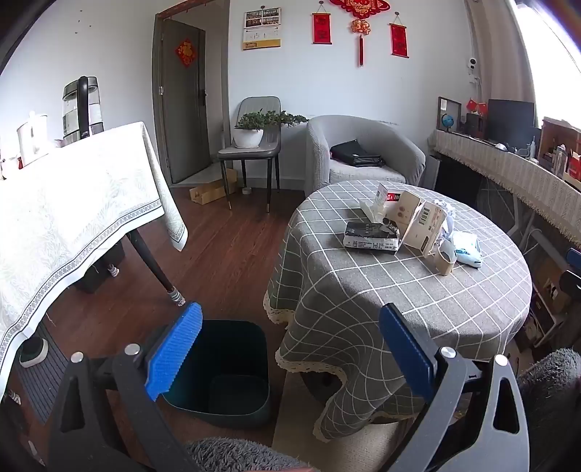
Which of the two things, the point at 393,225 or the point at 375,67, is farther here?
the point at 375,67

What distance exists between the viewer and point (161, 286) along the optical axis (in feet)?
3.04

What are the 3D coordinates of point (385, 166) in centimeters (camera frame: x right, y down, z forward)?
(64.9, -49.3, 133.1)

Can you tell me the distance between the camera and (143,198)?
1.668 ft

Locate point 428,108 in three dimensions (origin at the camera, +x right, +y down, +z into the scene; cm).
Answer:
(114.2, -107.4, 131.5)

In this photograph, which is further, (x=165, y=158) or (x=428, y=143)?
(x=165, y=158)

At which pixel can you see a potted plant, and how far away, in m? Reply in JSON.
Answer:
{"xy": [254, 131], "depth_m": 1.387}

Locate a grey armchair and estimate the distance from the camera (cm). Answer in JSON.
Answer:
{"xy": [363, 129], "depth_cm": 145.0}

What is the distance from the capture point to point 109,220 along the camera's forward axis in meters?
0.42

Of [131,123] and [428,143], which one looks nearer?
[131,123]

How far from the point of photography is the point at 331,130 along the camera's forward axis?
1.45m

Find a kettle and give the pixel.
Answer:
[82, 105]

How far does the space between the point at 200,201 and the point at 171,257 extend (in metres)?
0.72

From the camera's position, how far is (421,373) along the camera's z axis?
0.203ft

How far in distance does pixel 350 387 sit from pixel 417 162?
123.9 cm

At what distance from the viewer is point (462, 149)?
103.2 centimetres

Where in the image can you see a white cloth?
[73, 203]

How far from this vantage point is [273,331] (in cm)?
75.7

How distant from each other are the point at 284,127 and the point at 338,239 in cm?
157.6

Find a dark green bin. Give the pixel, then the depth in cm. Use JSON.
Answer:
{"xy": [225, 370], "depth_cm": 58.0}

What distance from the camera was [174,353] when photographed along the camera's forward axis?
0.08 m

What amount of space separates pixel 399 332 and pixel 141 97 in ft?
8.03

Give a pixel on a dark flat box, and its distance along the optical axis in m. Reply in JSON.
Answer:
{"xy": [370, 233], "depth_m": 0.272}
